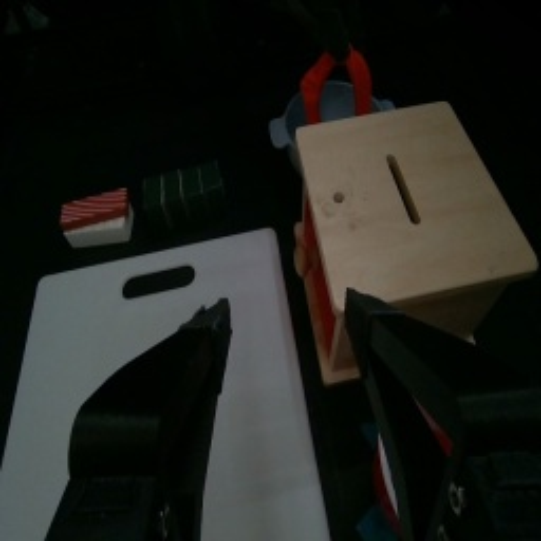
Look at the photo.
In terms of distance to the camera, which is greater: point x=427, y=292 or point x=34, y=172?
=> point x=34, y=172
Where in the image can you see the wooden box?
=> x=413, y=214
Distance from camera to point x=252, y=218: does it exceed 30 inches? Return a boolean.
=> false
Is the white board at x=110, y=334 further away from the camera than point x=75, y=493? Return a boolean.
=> true
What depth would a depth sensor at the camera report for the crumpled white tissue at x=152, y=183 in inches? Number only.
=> no crumpled white tissue in view
